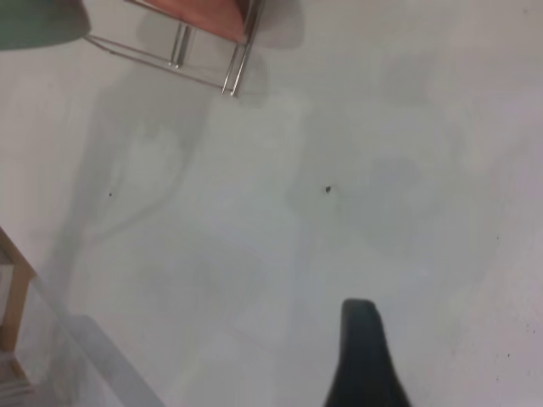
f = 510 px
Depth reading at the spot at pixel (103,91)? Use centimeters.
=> 57.0cm
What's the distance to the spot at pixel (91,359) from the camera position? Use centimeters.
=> 56.2cm
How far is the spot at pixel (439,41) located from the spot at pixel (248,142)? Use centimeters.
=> 16.2cm
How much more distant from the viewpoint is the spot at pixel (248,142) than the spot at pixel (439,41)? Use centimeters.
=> 10.8cm
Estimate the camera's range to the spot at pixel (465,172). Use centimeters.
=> 28.1cm
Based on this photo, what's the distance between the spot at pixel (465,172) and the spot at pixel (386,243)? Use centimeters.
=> 6.2cm
